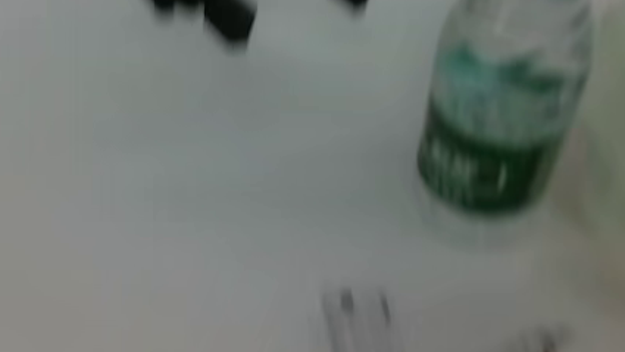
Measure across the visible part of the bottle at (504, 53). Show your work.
Physical span ≈ 5.6 cm
Endpoints: (439, 42), (589, 68)
Apparent span = √((589 − 439)² + (68 − 42)²) = 152 px
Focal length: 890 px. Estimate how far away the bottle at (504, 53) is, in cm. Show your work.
Depth = focal length × physical span / apparent span = 890 × 5.6 / 152 = 32.8 cm
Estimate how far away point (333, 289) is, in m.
0.386
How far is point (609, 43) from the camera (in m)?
0.484
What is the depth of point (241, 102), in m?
0.462
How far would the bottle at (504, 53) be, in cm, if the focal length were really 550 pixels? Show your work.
Depth = focal length × physical span / apparent span = 550 × 5.6 / 152 = 20.3 cm
